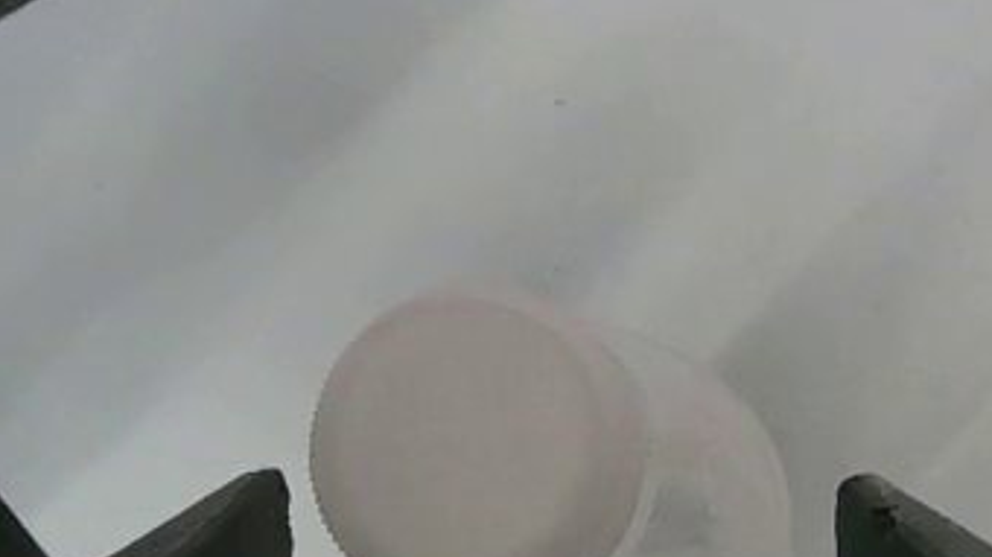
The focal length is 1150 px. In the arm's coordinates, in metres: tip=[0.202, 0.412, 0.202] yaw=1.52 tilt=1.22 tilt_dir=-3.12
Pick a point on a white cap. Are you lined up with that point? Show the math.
White cap: pixel (479, 444)
Where the gripper would land if lowered vertically: (558, 501)
Error right in the picture ~ 0.001 m
Error up in the picture ~ -0.003 m
Picture right, in the arm's axes = (cos(yaw), sin(yaw)) = (cos(1.52), sin(1.52)) = (0.051, 0.999)
Picture up, in the arm's axes = (-sin(yaw), cos(yaw)) = (-0.999, 0.051)
Move = error right * picture right + error up * picture up = 0.001 * (0.051, 0.999) + (-0.003) * (-0.999, 0.051) = (0.003, 0.001) m
Target = tip + move = (0.202, 0.412) + (0.003, 0.001) = (0.205, 0.413) m
Length of the move = sqrt(0.003**2 + 0.001**2) = 0.003 m
Lined up (within 0.02 m)? 0.003 < 0.02, so yes
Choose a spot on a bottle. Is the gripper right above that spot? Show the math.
Bottle: pixel (549, 482)
Where the gripper would land if lowered vertically: (558, 501)
Error right in the picture ~ 0.007 m
Error up in the picture ~ -0.007 m
Picture right, in the arm's axes = (cos(yaw), sin(yaw)) = (cos(1.52), sin(1.52)) = (0.051, 0.999)
Picture up, in the arm's axes = (-sin(yaw), cos(yaw)) = (-0.999, 0.051)
Move = error right * picture right + error up * picture up = 0.007 * (0.051, 0.999) + (-0.007) * (-0.999, 0.051) = (0.007, 0.007) m
Target = tip + move = (0.202, 0.412) + (0.007, 0.007) = (0.209, 0.419) m
Length of the move = sqrt(0.007**2 + 0.007**2) = 0.010 m
Lined up (within 0.02 m)? 0.010 < 0.02, so yes
